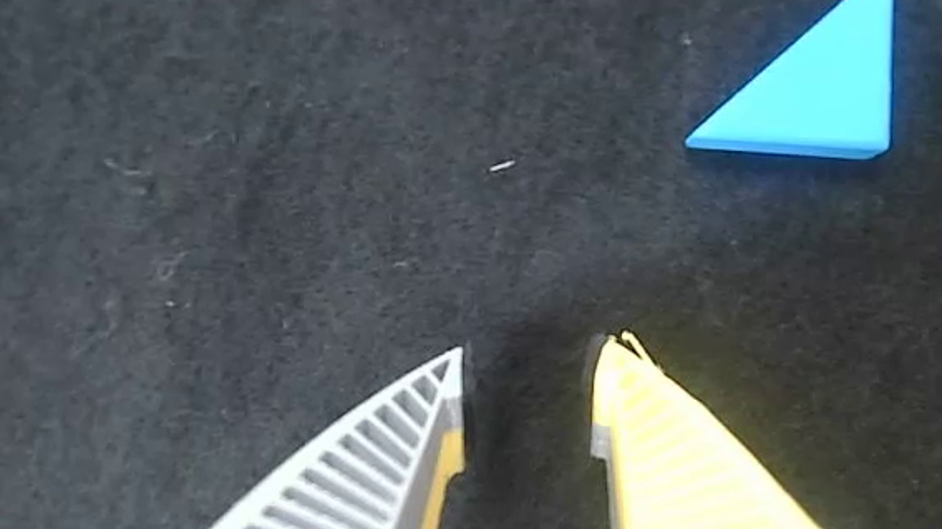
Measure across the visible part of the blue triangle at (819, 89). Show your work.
Actual size ≈ 2.4 cm
Endpoints: (785, 50), (876, 155)
Apparent size = √((876 - 785)² + (155 - 50)²) = 139 px
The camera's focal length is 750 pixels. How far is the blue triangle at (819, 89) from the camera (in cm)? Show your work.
Distance from the camera = focal length × actual size / apparent size = 750 × 2.4 / 139 = 12.9 cm
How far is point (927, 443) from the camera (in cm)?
13.8
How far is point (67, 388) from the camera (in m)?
0.13
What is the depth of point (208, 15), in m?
0.13
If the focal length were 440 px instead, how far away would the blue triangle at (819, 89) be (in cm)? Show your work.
Distance from the camera = focal length × actual size / apparent size = 440 × 2.4 / 139 = 7.6 cm
